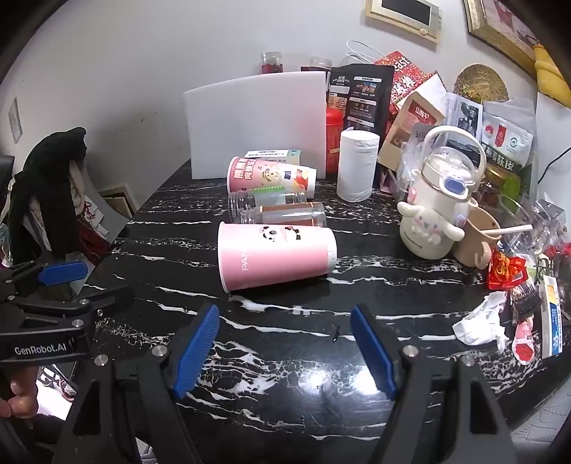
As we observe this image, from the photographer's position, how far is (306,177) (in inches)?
15.40

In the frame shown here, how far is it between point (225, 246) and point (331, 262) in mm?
126

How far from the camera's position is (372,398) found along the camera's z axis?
0.580 feet

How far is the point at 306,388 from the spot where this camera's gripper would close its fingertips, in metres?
0.132

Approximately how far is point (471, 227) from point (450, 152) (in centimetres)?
12.0

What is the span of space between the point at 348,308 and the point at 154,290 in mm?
286

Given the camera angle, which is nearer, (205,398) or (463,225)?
(205,398)

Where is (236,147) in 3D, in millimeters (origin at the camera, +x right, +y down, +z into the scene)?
(-115, -240, 486)

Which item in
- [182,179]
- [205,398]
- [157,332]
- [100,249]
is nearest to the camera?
[205,398]

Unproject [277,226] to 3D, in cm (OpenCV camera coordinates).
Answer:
(-0.7, -2.4, 26.8)

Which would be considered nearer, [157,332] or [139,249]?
[157,332]

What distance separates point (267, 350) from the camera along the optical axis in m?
0.229

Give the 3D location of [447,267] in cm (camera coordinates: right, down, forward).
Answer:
(27.0, 3.5, 28.7)

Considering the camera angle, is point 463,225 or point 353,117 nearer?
point 463,225

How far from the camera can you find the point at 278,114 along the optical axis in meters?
0.414

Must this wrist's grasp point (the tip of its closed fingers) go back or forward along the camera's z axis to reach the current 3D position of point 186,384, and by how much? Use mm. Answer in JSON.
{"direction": "back", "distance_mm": 63}

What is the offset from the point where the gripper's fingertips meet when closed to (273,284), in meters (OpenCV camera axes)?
(-0.014, 0.010, 0.141)

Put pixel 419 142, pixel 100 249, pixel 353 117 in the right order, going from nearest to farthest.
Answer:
pixel 419 142
pixel 353 117
pixel 100 249

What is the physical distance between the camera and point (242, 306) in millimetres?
274

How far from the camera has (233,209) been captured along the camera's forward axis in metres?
0.356

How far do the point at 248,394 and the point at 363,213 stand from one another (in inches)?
13.91

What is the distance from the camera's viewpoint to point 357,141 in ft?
1.099

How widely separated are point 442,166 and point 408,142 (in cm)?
12.6

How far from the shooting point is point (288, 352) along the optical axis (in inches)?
8.93

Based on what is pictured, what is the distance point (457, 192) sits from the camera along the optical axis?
0.657 ft

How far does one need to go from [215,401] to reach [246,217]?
24.6cm

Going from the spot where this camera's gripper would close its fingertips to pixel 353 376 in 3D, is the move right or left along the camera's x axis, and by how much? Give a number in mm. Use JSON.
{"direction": "right", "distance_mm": 74}
